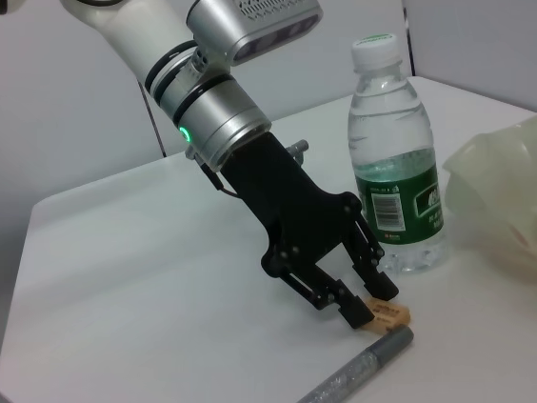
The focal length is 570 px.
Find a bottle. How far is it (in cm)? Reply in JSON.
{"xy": [389, 126], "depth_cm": 40.5}
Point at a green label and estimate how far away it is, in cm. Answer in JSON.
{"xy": [402, 210], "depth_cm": 42.0}
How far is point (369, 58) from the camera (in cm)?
39.2
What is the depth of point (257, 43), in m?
0.336
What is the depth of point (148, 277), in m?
0.544
